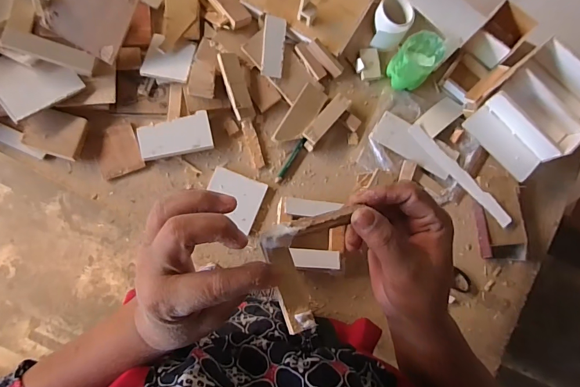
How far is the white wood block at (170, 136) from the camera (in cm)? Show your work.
Edges: (138, 144), (210, 128)
Actual size ≈ 10.7 cm
Size in the image = √((210 − 138)² + (144 − 128)²) = 74 px
Focal length ≈ 380 px
Distance = focal length × actual size / size in the image = 380 × 10.7 / 74 = 54.9 cm
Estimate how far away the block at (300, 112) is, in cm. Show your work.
Edges: (320, 86), (282, 142)
Actual size ≈ 10.0 cm
Size in the image = √((320 − 282)² + (142 − 86)²) = 68 px
Distance = focal length × actual size / size in the image = 380 × 10.0 / 68 = 55.9 cm
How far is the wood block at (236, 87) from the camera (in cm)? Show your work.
Edges: (225, 52), (245, 119)
Actual size ≈ 10.2 cm
Size in the image = √((245 − 225)² + (119 − 52)²) = 70 px
Distance = focal length × actual size / size in the image = 380 × 10.2 / 70 = 55.4 cm
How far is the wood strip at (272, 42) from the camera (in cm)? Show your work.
Edges: (276, 16), (269, 77)
Actual size ≈ 9.2 cm
Size in the image = √((276 − 269)² + (77 − 16)²) = 61 px
Distance = focal length × actual size / size in the image = 380 × 9.2 / 61 = 57.3 cm
